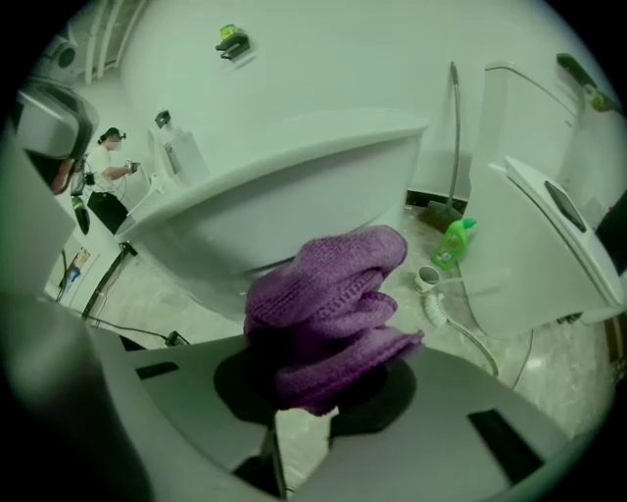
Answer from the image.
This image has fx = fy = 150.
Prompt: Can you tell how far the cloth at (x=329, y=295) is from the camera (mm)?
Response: 79 millimetres

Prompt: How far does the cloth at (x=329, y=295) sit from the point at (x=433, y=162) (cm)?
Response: 92.6 centimetres

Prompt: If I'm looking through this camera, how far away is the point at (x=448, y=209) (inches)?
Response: 22.9 inches

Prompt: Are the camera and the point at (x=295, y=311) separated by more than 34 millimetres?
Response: yep

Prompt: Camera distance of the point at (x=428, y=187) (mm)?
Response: 672 millimetres

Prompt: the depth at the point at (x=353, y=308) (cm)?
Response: 8.2 centimetres

